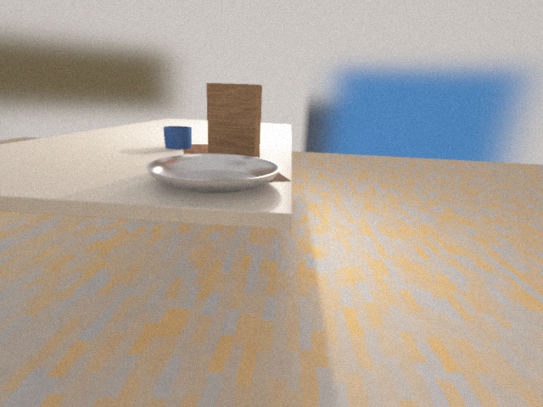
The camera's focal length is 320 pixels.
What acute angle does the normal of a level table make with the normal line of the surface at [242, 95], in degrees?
approx. 90 degrees
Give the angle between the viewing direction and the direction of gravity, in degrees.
approx. 72 degrees
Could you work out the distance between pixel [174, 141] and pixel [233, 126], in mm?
approx. 260 mm
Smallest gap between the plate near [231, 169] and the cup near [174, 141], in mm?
approx. 292 mm
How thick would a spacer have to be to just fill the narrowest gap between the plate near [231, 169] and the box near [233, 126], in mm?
approx. 99 mm
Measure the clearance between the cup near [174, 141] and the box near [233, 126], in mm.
approx. 138 mm
